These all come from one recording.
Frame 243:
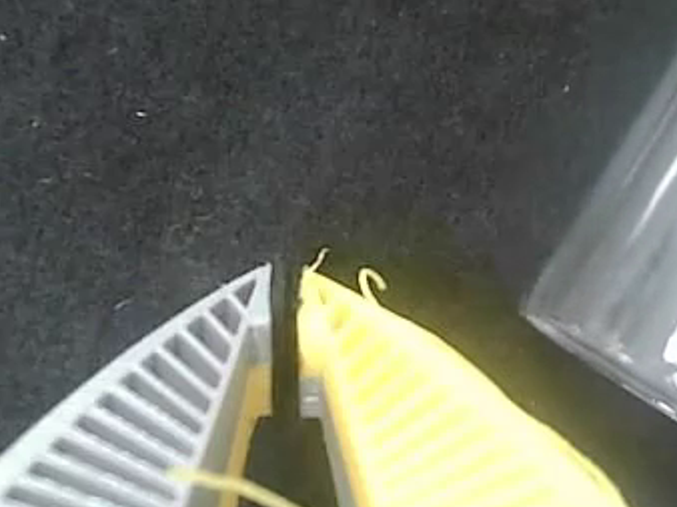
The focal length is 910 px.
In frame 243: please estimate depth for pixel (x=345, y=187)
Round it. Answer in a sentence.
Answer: I'd estimate 0.13 m.
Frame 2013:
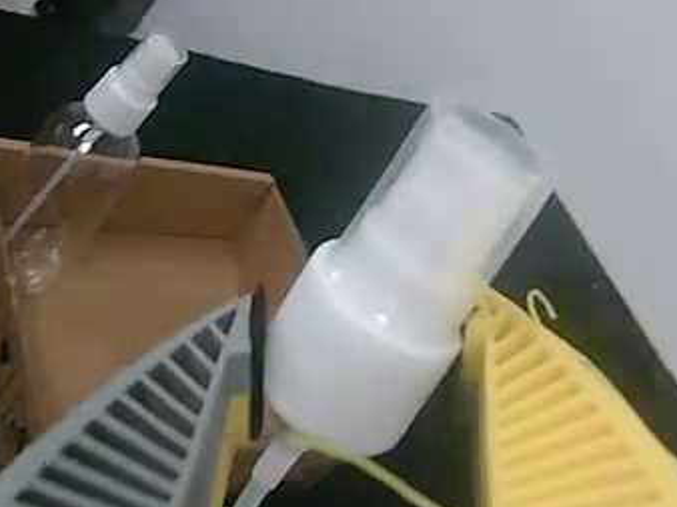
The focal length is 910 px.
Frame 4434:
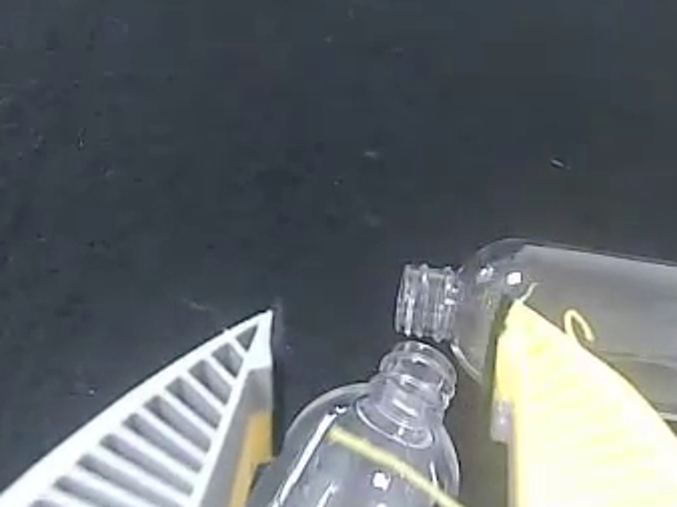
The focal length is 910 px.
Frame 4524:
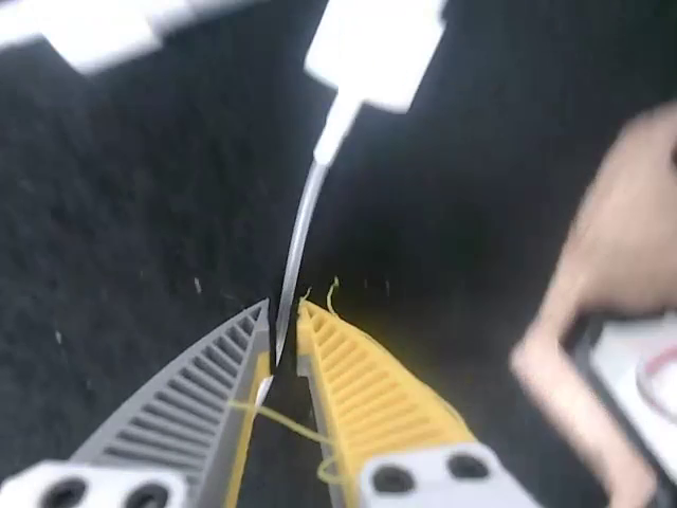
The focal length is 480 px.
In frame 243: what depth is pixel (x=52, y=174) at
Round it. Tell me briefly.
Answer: 0.13 m.
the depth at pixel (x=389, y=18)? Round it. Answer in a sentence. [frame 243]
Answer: That's 0.13 m.
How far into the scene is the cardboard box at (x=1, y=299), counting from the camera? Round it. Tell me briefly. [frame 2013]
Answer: About 0.42 m.
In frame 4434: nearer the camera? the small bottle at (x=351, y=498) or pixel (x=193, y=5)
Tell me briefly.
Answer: The small bottle at (x=351, y=498).
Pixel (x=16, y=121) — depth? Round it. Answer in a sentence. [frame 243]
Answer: It's 0.13 m away.
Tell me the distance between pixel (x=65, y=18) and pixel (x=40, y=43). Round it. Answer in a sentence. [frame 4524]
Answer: They're about 0.01 m apart.
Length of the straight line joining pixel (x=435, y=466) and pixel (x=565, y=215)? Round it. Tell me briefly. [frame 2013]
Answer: Somewhere around 0.34 m.
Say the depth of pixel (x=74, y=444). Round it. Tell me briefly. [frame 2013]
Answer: Approximately 0.10 m.
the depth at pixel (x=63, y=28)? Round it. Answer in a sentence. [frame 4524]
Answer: Pixel (x=63, y=28) sits about 0.12 m away.
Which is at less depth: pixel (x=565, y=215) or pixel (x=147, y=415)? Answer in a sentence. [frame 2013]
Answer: Pixel (x=147, y=415) is closer to the camera.
